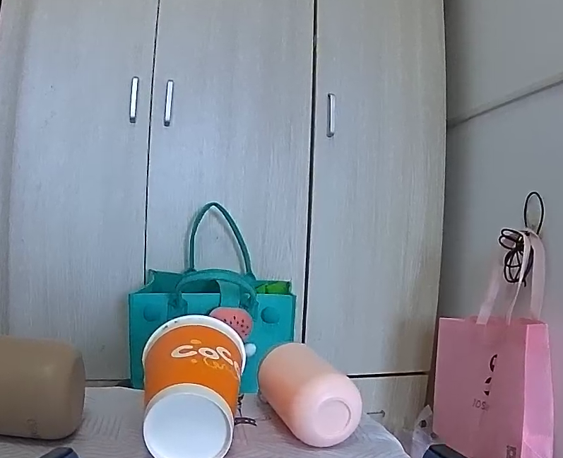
depth of the spot at pixel (333, 204)
(in cm) Round it.
118 centimeters.

What is the depth value of the spot at pixel (380, 363) in cm? Round it.
122 centimeters.

How much distance separates the camera from the spot at pixel (468, 22) in cm? Round it.
120 centimeters.

